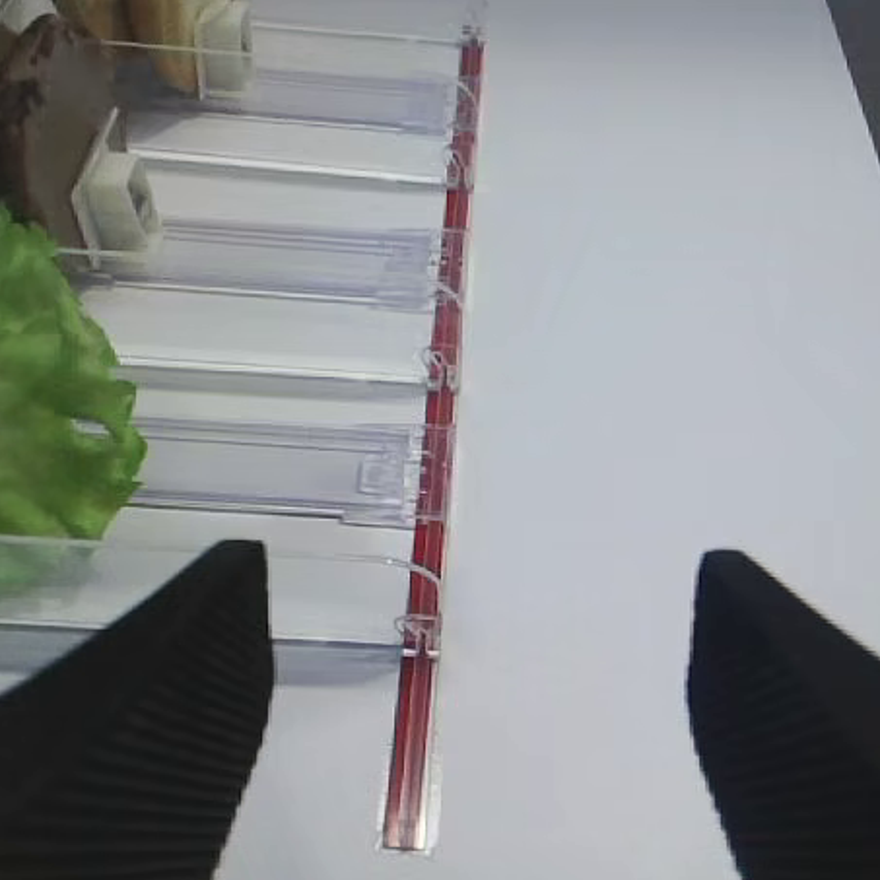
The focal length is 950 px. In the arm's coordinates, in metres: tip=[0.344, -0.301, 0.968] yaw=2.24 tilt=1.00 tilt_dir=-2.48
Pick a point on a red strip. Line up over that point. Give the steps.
Red strip: pixel (418, 675)
Where the gripper would land: (482, 859)
Error right in the image: about -0.020 m
Error up in the image: about 0.050 m
Image right, in the arm's axes = (cos(yaw), sin(yaw)) = (cos(2.24), sin(2.24)) = (-0.620, 0.784)
Image up, in the arm's axes = (-sin(yaw), cos(yaw)) = (-0.784, -0.620)
Move = error right * image right + error up * image up = -0.020 * (-0.620, 0.784) + 0.050 * (-0.784, -0.620) = (-0.027, -0.047) m
New position = tip + move = (0.344, -0.301) + (-0.027, -0.047) = (0.317, -0.348) m
Length of the move = sqrt((-0.027)^2 + (-0.047)^2) = 0.054 m
Lined up already (within 0.02 m)? 0.054 >= 0.02, so no
